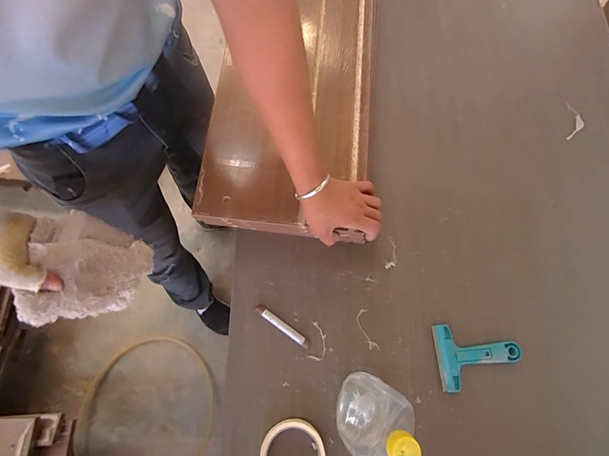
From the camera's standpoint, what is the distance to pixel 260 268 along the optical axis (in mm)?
545

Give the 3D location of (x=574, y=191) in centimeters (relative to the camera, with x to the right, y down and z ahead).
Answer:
(53.5, -7.3, 62.9)

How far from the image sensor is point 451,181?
0.633 m

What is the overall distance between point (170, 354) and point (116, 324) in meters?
0.209

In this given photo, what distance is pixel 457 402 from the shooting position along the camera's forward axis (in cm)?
50.9

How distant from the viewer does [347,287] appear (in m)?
0.548

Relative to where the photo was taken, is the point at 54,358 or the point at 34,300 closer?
the point at 34,300

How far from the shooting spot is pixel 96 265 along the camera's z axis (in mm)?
441

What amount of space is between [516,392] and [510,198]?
352 millimetres

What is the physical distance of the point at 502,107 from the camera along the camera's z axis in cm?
68.7

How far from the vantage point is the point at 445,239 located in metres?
0.592

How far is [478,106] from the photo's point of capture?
0.686 meters

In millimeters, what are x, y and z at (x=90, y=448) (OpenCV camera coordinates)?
(-639, 659, 948)

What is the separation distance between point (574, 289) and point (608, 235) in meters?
0.138

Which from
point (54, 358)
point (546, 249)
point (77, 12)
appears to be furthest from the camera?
point (54, 358)

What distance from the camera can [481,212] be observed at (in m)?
0.614

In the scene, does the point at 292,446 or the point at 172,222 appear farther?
the point at 172,222

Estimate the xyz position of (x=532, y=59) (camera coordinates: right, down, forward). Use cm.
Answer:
(52.2, -38.6, 72.5)

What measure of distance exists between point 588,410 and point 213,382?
0.954 metres

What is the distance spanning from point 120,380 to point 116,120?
918 millimetres

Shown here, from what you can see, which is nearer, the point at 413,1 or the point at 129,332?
the point at 413,1

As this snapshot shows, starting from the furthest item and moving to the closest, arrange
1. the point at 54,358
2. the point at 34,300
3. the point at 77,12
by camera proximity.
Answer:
the point at 54,358 → the point at 34,300 → the point at 77,12

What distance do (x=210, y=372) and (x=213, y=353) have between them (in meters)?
0.059
